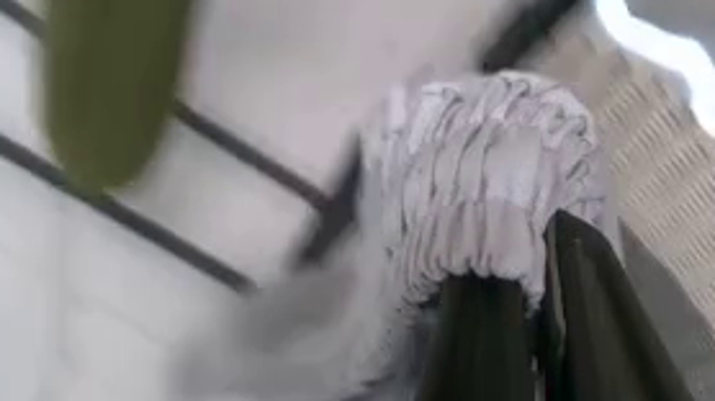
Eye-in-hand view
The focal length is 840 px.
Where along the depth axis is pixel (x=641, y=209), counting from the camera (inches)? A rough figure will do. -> Pixel (x=641, y=209) sits about 29 in away.
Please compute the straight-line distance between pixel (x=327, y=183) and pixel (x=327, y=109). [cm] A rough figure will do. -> Just about 11 cm.
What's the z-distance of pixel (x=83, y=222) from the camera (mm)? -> Pixel (x=83, y=222) sits about 916 mm away.
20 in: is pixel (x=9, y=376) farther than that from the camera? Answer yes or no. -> yes
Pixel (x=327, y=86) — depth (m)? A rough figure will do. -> The depth is 1.10 m.
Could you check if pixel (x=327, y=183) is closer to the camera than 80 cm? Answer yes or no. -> no
